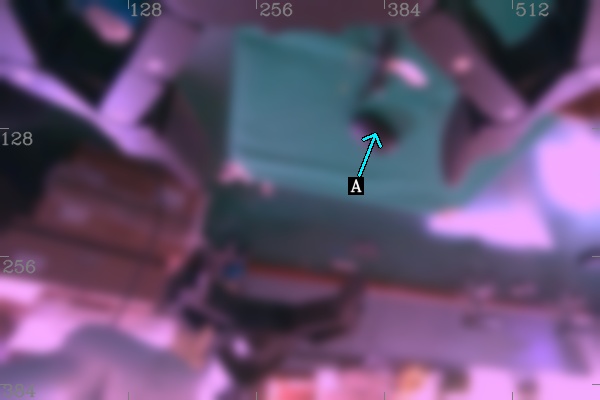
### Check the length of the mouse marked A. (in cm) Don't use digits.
ten centimetres

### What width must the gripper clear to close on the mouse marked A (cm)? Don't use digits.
six centimetres

